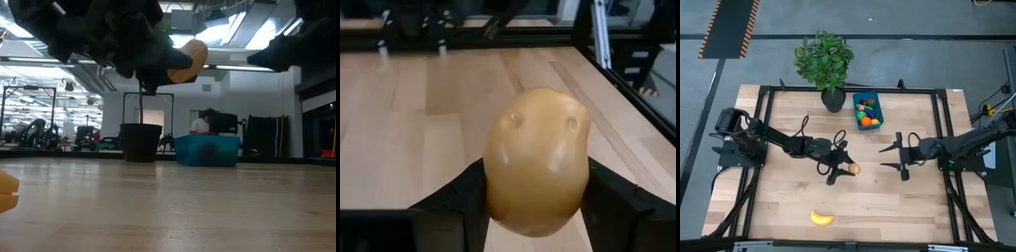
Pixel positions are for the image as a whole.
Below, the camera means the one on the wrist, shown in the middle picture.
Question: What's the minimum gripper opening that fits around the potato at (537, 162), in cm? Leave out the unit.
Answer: 3.6

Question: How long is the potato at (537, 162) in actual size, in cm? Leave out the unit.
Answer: 5.2

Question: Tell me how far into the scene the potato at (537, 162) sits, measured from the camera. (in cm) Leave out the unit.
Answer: 6.9

